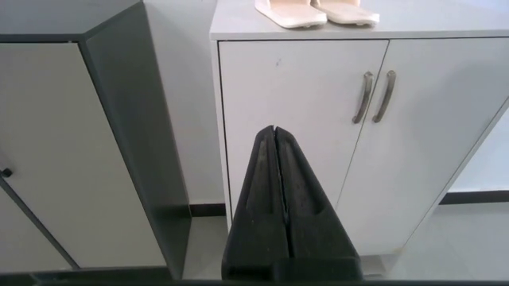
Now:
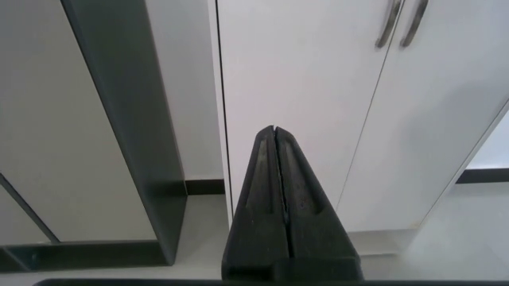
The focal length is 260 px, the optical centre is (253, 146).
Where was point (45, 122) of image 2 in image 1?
[74, 179]
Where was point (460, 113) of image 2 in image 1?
[429, 165]
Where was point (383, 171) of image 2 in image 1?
[365, 211]
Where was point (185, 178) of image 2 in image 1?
[190, 202]
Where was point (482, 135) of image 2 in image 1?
[450, 181]
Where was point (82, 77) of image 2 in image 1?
[106, 147]
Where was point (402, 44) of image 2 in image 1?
[374, 120]
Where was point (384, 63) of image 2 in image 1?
[360, 133]
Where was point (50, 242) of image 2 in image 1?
[71, 268]
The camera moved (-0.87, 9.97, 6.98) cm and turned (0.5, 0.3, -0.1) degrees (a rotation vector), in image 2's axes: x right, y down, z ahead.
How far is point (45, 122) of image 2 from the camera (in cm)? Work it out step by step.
Match in image 1: (74, 179)
Lens distortion: small
Without the rotation = (74, 179) rotated by (-0.5, -0.3, 0.1) degrees = (72, 181)
Parallax in y = 181 - 122 = 59 px
Pixels from centre = 181 - 146 = 35 px
Depth = (focal length * move down - pixels from centre * move ahead) / parallax = (260 * 9.97 - 35 * 6.98) / 59 = (2592.2 - 244.3) / 59 = 2347.9 / 59 = 39.8 cm
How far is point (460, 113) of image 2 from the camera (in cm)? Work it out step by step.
Match in image 1: (429, 165)
Lens distortion: small
Without the rotation = (429, 165) rotated by (-0.5, -0.3, 0.1) degrees = (427, 168)
Parallax in y = 168 - 113 = 55 px
Pixels from centre = 168 - 146 = 22 px
Depth = (focal length * move down - pixels from centre * move ahead) / parallax = (260 * 9.97 - 22 * 6.98) / 55 = (2592.2 - 153.56) / 55 = 2438.64 / 55 = 44.3 cm
